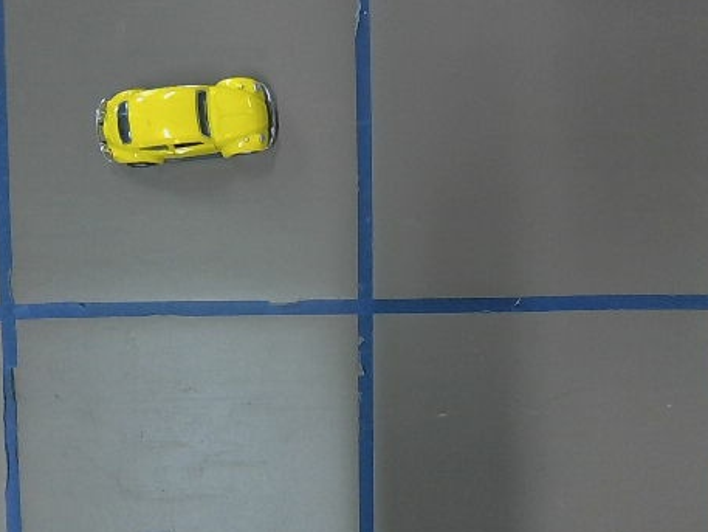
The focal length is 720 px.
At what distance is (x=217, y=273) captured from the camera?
0.481 meters

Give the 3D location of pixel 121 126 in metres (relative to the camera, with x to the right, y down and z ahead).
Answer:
(-0.147, -0.088, 0.454)

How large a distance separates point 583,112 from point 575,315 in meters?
0.135

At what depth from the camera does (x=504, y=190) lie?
1.584ft

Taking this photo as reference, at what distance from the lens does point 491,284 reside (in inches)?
19.05

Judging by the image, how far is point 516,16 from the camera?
48.0 centimetres

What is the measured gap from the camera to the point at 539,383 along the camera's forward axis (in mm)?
486

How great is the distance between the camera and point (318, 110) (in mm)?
480

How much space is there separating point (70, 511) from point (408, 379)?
9.81 inches

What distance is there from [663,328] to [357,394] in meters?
0.211

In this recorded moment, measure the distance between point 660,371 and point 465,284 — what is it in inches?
5.68

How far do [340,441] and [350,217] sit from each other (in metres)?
0.152

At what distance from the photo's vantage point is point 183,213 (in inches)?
18.90

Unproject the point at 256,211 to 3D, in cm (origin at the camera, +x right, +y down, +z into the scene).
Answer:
(-6.6, -3.6, 48.1)

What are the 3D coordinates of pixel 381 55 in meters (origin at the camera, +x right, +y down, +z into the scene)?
(0.018, -0.139, 0.480)

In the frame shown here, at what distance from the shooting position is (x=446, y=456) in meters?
0.486

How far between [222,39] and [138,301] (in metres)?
0.184

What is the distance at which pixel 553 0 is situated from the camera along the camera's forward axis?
18.91 inches
